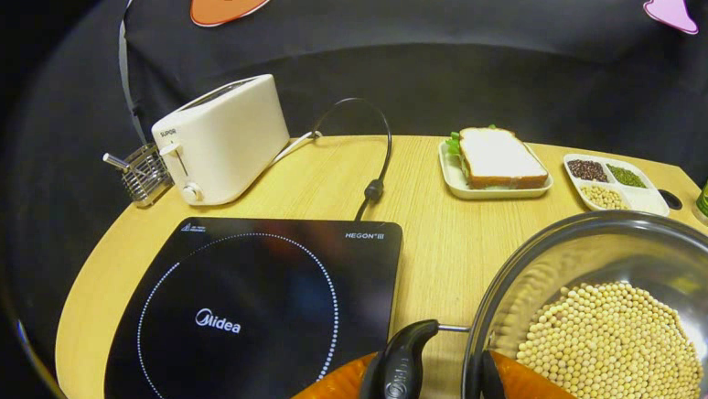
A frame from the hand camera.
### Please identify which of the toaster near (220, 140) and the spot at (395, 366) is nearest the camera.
spot at (395, 366)

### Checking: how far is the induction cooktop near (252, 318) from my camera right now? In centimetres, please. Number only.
19.0

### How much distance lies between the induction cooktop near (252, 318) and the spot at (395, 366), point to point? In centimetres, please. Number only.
12.1

